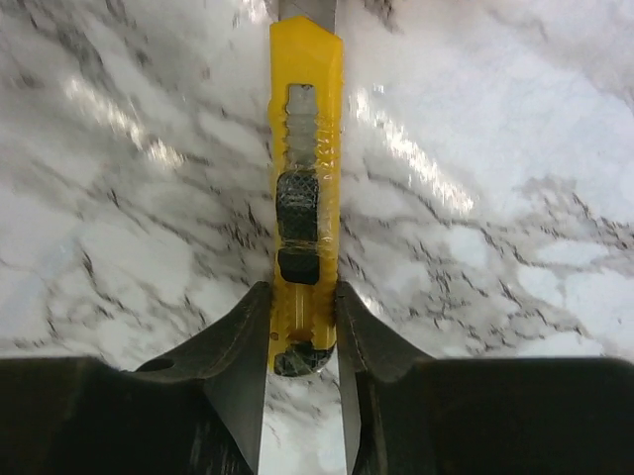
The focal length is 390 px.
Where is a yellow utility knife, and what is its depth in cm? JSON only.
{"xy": [307, 53], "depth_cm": 11.4}
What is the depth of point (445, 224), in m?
0.147
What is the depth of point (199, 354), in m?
0.080
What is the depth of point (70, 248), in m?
0.142
